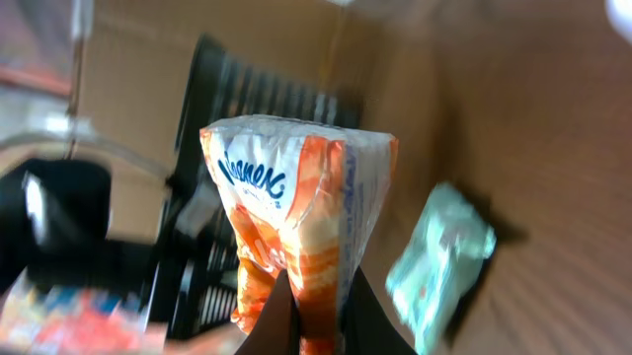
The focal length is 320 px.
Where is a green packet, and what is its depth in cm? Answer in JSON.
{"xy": [433, 274], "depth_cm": 25.4}
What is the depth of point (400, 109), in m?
0.420
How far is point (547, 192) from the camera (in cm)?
20.7
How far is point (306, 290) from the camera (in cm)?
7.1
